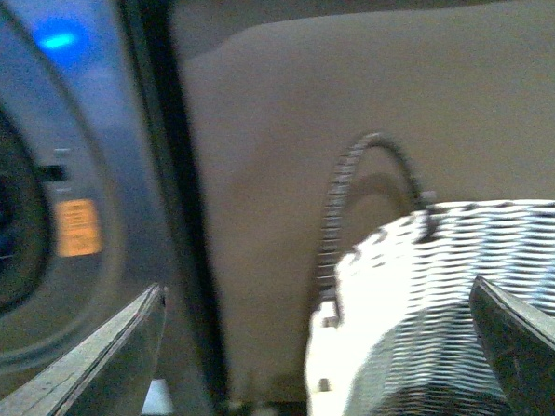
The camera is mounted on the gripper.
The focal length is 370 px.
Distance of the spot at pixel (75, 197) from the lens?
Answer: 13.1in.
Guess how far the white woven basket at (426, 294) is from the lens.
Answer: 14.3in.
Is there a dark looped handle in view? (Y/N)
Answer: Y.
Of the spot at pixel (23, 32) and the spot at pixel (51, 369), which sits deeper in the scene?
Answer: The spot at pixel (23, 32).
